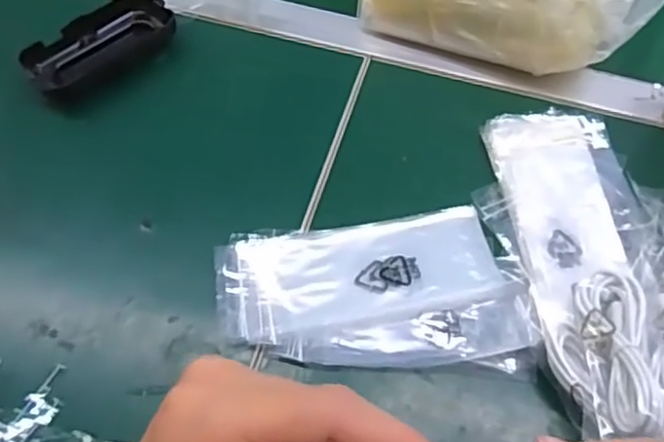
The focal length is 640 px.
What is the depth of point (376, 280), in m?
0.401
